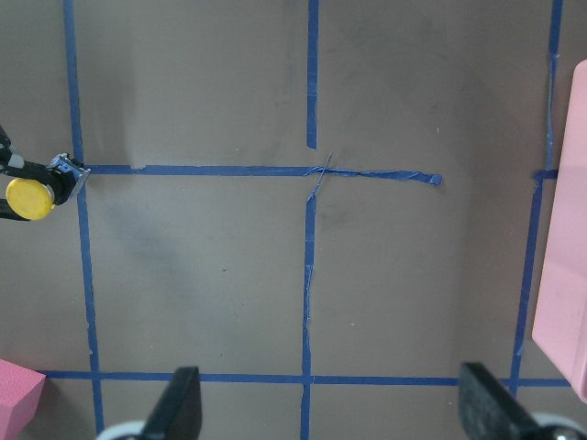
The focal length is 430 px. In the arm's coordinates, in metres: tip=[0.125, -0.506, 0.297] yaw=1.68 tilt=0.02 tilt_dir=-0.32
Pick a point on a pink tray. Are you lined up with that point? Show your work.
Pink tray: pixel (559, 334)
Where the gripper would land: (311, 241)
Gap right in the image ≈ 0.238 m
Gap up in the image ≈ -0.088 m
Image right, in the arm's axes = (cos(yaw), sin(yaw)) = (cos(1.68), sin(1.68)) = (-0.109, 0.994)
Image up, in the arm's axes = (-sin(yaw), cos(yaw)) = (-0.994, -0.109)
Move = gap right · image right + gap up · image up = 0.238 · (-0.109, 0.994) + (-0.088) · (-0.994, -0.109) = (0.062, 0.246) m
Goal = tip + move = (0.125, -0.506) + (0.062, 0.246) = (0.187, -0.260) m
Length of the move = √(0.062² + 0.246²) = 0.254 m
Lined up (within 0.02 m)? 0.254 ≥ 0.02, so no
